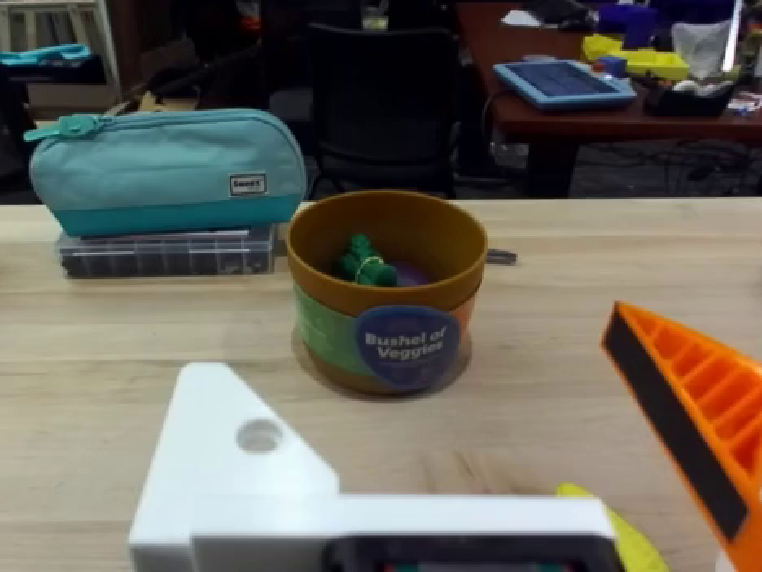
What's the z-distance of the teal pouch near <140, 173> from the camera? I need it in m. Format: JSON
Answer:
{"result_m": 0.503}
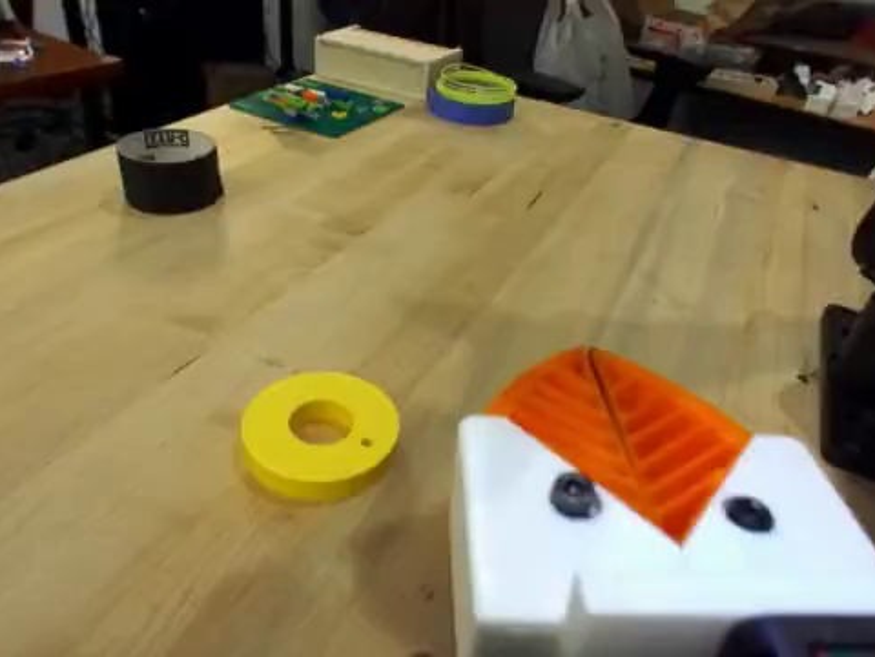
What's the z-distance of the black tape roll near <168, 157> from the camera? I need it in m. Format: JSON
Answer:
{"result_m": 0.572}
